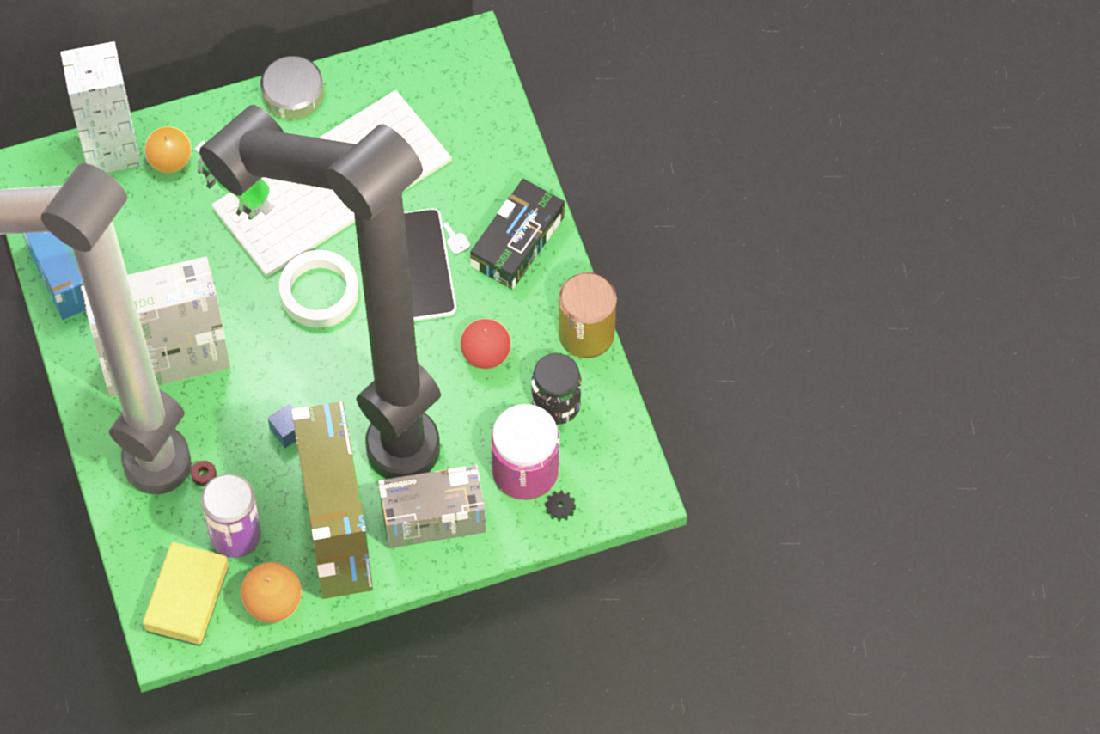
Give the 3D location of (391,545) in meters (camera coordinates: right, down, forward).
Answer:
(-0.201, 0.226, 4.107)

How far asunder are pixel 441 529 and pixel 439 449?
121 millimetres

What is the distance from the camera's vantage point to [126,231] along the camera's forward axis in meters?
4.32

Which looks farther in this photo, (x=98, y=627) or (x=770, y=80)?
(x=770, y=80)

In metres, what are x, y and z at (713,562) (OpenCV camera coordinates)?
(0.245, 0.292, 4.840)

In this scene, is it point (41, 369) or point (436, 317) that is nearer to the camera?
point (436, 317)

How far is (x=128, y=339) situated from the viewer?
12.477ft

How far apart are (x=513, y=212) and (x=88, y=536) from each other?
0.98 metres

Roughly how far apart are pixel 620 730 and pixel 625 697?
52 mm

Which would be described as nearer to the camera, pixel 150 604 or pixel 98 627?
pixel 150 604

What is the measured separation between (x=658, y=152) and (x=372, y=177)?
169.9 centimetres

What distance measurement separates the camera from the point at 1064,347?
500.0 centimetres

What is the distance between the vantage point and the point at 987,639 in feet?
15.71

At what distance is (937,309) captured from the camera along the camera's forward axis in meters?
5.03

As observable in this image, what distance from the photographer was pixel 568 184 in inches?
201.73

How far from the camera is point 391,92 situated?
441.3 centimetres

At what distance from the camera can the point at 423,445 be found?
4142 mm

